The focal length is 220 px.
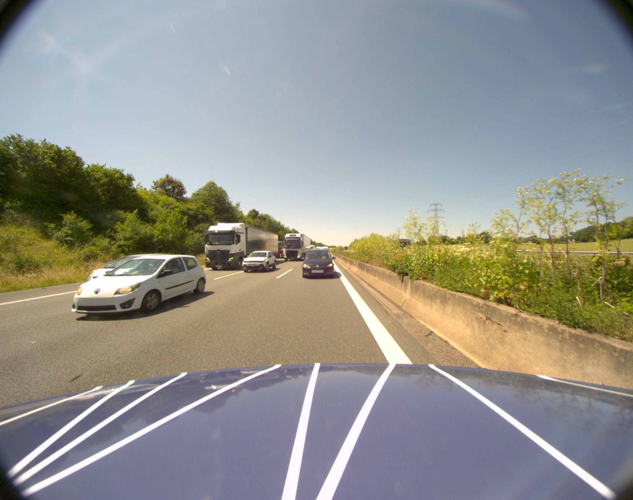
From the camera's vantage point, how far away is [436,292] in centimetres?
443

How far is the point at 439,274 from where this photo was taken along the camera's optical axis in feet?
15.5

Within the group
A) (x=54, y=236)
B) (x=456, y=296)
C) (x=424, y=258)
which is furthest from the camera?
(x=54, y=236)

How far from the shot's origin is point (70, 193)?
20531mm

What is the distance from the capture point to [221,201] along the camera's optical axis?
44.2 meters

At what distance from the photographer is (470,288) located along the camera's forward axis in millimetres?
3457

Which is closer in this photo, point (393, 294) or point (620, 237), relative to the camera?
point (620, 237)

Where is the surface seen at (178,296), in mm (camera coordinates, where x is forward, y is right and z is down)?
(6944, -4351, 1366)

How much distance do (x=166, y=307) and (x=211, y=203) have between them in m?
41.1

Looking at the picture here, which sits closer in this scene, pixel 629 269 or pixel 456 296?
pixel 629 269

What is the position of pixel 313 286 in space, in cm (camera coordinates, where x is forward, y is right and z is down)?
(1020, -20, 156)

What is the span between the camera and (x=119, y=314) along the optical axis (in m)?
5.16

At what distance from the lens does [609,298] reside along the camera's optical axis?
2.64 metres

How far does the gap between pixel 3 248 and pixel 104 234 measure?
7.07 m

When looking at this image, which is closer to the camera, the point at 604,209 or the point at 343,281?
the point at 604,209

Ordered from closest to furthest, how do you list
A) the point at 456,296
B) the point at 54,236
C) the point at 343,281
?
the point at 456,296 → the point at 343,281 → the point at 54,236

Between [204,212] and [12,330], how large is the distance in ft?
113

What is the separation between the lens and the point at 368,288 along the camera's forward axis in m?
9.63

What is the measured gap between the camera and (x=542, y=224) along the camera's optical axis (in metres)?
2.54

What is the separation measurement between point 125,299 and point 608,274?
840 centimetres

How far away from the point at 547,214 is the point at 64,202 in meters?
31.9

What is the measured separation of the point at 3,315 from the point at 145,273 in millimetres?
3520

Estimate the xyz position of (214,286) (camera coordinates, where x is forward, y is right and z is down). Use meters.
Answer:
(10.87, -5.04, 1.66)
